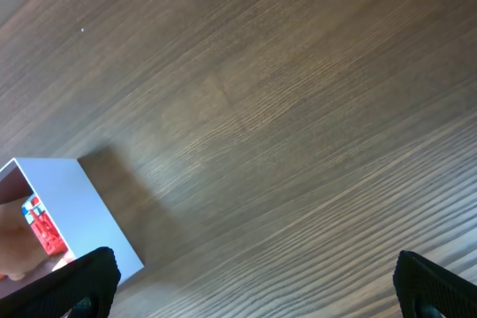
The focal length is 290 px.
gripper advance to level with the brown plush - 8 inches
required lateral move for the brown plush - left
